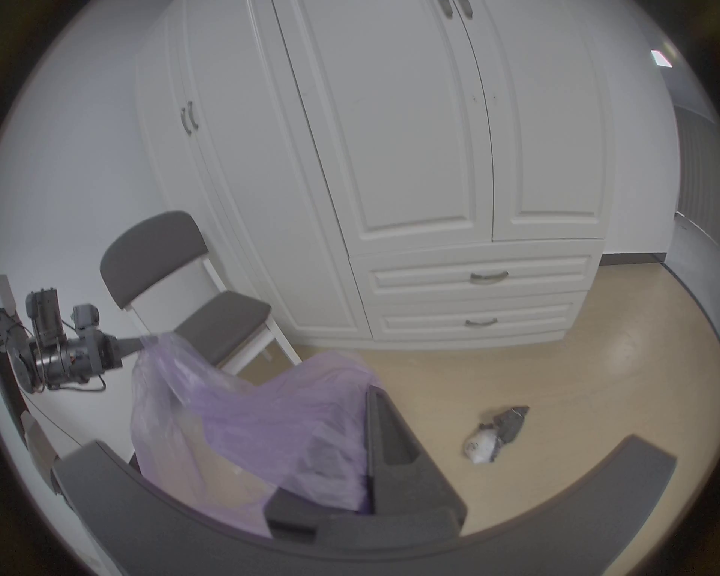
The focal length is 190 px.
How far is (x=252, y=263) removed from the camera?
678 millimetres

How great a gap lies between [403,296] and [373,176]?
0.358 meters

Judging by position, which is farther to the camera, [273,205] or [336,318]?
[336,318]

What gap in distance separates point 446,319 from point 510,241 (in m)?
0.317

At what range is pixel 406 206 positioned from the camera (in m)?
0.449

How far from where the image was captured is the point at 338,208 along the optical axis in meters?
0.489

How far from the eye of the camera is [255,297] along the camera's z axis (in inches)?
31.32

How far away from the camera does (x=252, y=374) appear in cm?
85.3

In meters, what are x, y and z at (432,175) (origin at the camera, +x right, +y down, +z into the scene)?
(0.166, -0.258, 0.390)

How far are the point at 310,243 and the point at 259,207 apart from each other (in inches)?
7.84

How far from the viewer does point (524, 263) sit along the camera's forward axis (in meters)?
0.439

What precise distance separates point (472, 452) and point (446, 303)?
0.431 m

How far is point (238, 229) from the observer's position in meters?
0.599

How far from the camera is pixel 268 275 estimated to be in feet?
2.287

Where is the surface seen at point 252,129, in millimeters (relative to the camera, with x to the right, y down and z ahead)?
(-289, -428, 392)

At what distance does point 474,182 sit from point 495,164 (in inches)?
2.53

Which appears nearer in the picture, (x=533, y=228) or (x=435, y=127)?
(x=435, y=127)

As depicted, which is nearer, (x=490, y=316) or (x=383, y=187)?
(x=383, y=187)

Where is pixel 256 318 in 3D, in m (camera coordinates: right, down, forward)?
(-0.256, 0.073, 0.446)

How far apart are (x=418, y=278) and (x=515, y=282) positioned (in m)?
0.297

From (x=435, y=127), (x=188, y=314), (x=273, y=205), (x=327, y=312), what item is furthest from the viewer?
(x=188, y=314)

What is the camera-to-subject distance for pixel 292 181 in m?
0.466

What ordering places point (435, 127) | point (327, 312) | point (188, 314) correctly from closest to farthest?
point (435, 127), point (327, 312), point (188, 314)
